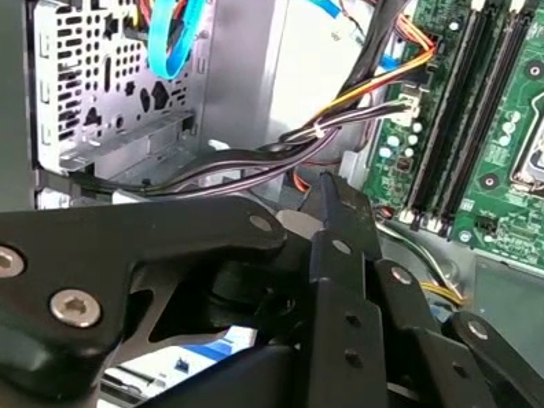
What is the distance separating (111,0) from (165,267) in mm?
254

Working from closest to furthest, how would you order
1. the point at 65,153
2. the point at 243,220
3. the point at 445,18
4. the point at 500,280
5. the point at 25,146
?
the point at 243,220 < the point at 25,146 < the point at 65,153 < the point at 445,18 < the point at 500,280

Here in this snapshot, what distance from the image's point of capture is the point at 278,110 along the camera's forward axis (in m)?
0.42

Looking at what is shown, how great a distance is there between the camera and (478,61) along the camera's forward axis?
13.18 inches

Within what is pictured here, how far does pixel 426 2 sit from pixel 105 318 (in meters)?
0.32

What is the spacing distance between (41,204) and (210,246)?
229 millimetres

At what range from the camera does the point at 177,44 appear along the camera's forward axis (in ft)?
0.93

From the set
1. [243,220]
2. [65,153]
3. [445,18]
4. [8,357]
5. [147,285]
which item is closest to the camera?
[8,357]

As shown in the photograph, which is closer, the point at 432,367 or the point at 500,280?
the point at 432,367

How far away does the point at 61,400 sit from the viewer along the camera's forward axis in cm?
7.5

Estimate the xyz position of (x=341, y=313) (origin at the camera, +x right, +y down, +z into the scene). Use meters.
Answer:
(0.012, 0.019, 0.094)

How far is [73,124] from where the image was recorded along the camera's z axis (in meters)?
0.31

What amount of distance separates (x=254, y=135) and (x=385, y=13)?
168 millimetres

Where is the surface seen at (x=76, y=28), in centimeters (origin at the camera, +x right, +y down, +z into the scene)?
(-9.9, -8.9, 28.7)

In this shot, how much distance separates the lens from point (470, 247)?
391 millimetres

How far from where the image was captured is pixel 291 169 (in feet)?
1.23

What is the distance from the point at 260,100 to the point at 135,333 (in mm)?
338

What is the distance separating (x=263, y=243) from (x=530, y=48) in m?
0.28

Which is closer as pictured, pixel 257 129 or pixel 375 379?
pixel 375 379

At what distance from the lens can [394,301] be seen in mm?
114

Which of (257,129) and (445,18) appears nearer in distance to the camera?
(445,18)

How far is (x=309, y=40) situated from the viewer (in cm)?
39.3

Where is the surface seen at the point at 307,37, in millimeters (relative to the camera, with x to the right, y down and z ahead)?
(25, -117, 393)
